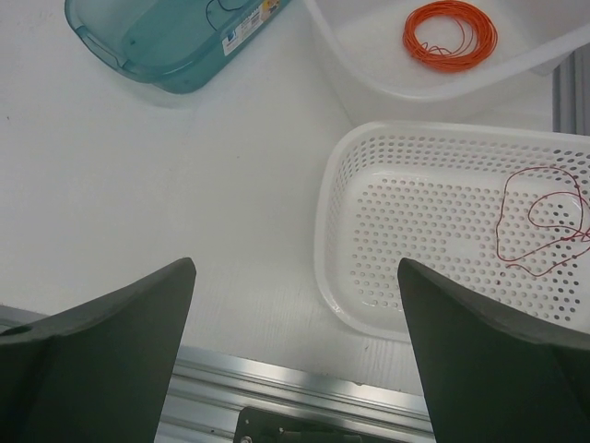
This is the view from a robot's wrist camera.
<question>What's the length of the vector from the perforated white basket at 369,231 to the flat orange coil at 448,34, in cm?</question>
<answer>33.9 centimetres</answer>
<question>Which is further into the scene, the perforated white basket at 369,231 or the flat orange coil at 448,34?</question>
<answer>the flat orange coil</answer>
<question>Give me the range from the camera to the surface at 346,245. Answer in cm.</question>
<answer>45.7 centimetres</answer>
<question>Which one is deeper in the image, the surface at 290,118 or the surface at 423,424?</question>
<answer>the surface at 290,118</answer>
<question>Now find how far the surface at 290,118 is from the surface at 25,310. Answer in cm.</question>
<answer>44.2 centimetres</answer>
<question>So how far away from us is the surface at 341,47 in this picture, in cm?</question>
<answer>37.7 centimetres</answer>
<question>Give an estimate of the distance between the surface at 423,424 and the surface at 381,198. Answer in cm.</question>
<answer>26.9 centimetres</answer>
